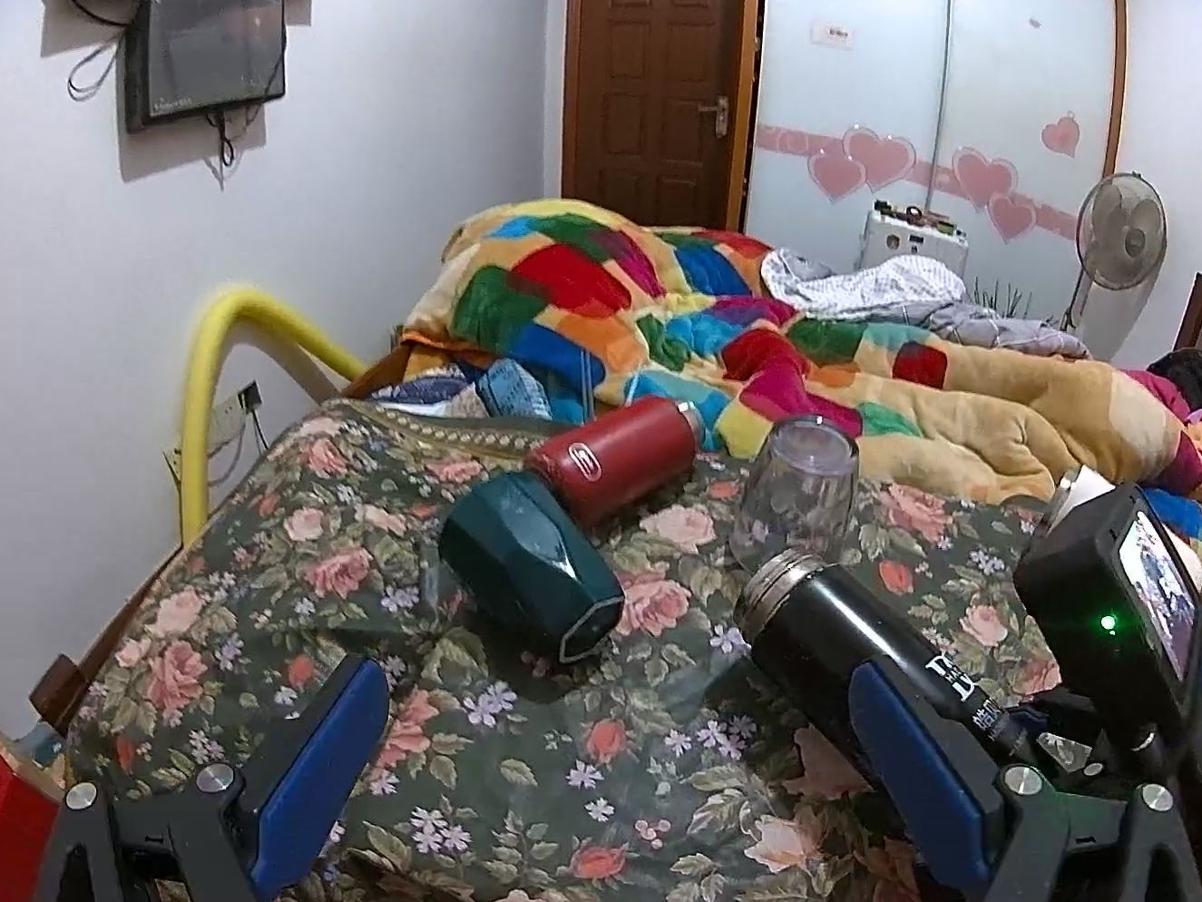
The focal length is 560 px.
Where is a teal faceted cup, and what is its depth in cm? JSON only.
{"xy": [532, 568], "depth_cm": 26.2}
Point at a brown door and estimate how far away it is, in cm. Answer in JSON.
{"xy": [659, 64], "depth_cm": 206.0}
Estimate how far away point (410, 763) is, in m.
0.237
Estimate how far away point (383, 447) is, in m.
0.574
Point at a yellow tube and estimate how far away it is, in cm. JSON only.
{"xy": [210, 373], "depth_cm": 93.1}
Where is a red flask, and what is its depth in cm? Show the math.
Pixel: (613, 459)
Endpoints: (599, 416), (645, 495)
Apparent size = √((645 - 599)² + (495 - 416)²) = 91 px
Real size ≈ 5.8 cm
Distance = focal length · real size / apparent size = 560 · 5.8 / 91 = 35.7 cm
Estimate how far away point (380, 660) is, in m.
0.329
